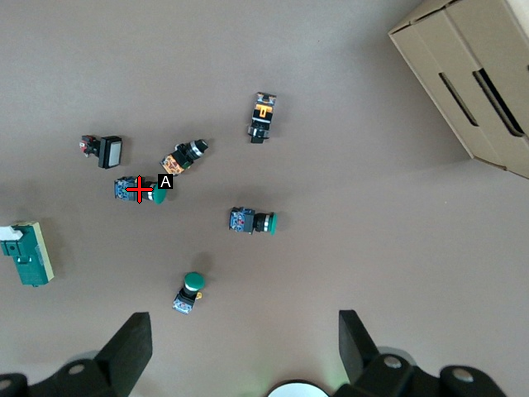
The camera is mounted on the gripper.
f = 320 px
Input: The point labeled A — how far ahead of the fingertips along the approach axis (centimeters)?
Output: about 37.9 cm
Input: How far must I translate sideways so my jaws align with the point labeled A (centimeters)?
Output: left: 19.7 cm
